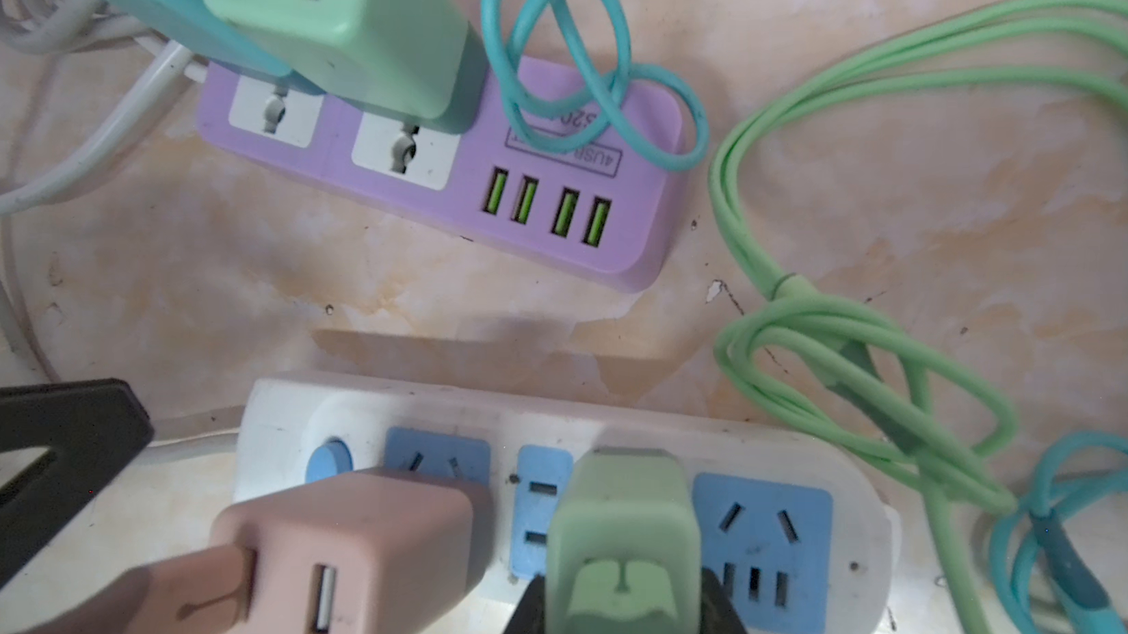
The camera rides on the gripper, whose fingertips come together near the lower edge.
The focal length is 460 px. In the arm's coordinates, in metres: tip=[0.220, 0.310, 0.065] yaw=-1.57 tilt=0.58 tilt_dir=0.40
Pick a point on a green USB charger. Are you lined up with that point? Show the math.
Green USB charger: pixel (624, 526)
Where the gripper would land: (616, 596)
Offset right in the image: about 0.006 m
Offset up in the image: about 0.019 m
Image right, in the arm's axes = (cos(yaw), sin(yaw)) = (cos(-1.57), sin(-1.57)) = (0.001, -1.000)
Image up, in the arm's axes = (-sin(yaw), cos(yaw)) = (1.000, 0.001)
Move = offset right * image right + offset up * image up = 0.006 * (0.001, -1.000) + 0.019 * (1.000, 0.001) = (0.019, -0.006) m
Target = tip + move = (0.220, 0.310) + (0.019, -0.006) = (0.239, 0.304) m
Distance to move = sqrt(0.019^2 + (-0.006)^2) = 0.01992 m
Lined up (within 0.02 m)? 0.01992 < 0.02, so yes
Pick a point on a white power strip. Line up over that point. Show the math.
White power strip: pixel (858, 555)
Where the gripper would land: (616, 596)
Offset right in the image: about 0.052 m
Offset up in the image: about 0.002 m
Image right, in the arm's axes = (cos(yaw), sin(yaw)) = (cos(-1.57), sin(-1.57)) = (0.001, -1.000)
Image up, in the arm's axes = (-sin(yaw), cos(yaw)) = (1.000, 0.001)
Move = offset right * image right + offset up * image up = 0.052 * (0.001, -1.000) + 0.002 * (1.000, 0.001) = (0.002, -0.052) m
Target = tip + move = (0.220, 0.310) + (0.002, -0.052) = (0.222, 0.258) m
Distance to move = sqrt(0.002^2 + (-0.052)^2) = 0.052 m
Lined up to begin with (within 0.02 m)? 0.052 >= 0.02, so no
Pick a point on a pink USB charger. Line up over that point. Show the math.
Pink USB charger: pixel (353, 568)
Where the gripper would land: (616, 596)
Offset right in the image: about -0.044 m
Offset up in the image: about 0.009 m
Image right, in the arm's axes = (cos(yaw), sin(yaw)) = (cos(-1.57), sin(-1.57)) = (0.001, -1.000)
Image up, in the arm's axes = (-sin(yaw), cos(yaw)) = (1.000, 0.001)
Move = offset right * image right + offset up * image up = -0.044 * (0.001, -1.000) + 0.009 * (1.000, 0.001) = (0.009, 0.044) m
Target = tip + move = (0.220, 0.310) + (0.009, 0.044) = (0.229, 0.354) m
Distance to move = sqrt(0.009^2 + 0.044^2) = 0.045 m
Lined up to begin with (within 0.02 m)? 0.045 >= 0.02, so no
